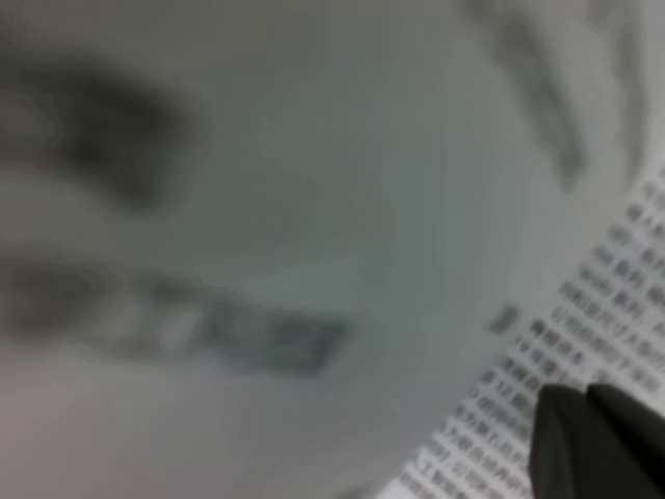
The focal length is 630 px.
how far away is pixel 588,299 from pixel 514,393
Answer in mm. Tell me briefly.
Straight line: 26 mm.

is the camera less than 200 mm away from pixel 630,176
yep

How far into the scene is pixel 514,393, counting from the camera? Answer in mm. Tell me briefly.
Roughly 144 mm.

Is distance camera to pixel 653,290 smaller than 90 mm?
nope

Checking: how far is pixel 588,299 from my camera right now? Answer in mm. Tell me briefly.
About 141 mm from the camera.

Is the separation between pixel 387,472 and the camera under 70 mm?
nope

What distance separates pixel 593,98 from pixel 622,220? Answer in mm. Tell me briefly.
27 mm or so.

